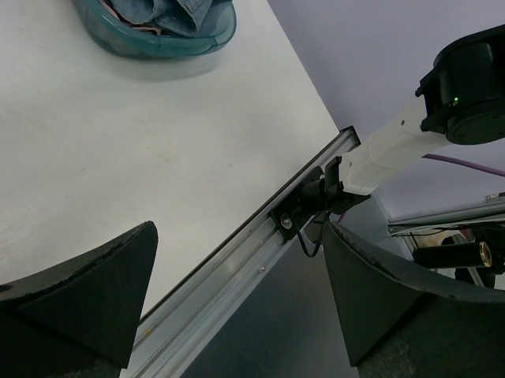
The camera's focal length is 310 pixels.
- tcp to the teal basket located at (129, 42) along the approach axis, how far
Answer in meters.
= 0.308
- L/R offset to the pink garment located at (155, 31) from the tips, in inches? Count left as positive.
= 5.3
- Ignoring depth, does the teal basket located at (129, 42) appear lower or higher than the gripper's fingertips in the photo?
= higher
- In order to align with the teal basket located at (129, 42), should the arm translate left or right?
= left
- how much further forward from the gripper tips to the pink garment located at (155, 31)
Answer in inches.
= 14.2
